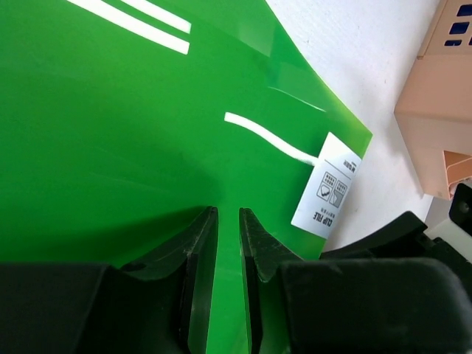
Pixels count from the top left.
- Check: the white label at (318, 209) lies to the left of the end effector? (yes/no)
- No
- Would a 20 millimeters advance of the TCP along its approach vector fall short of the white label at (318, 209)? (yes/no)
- Yes
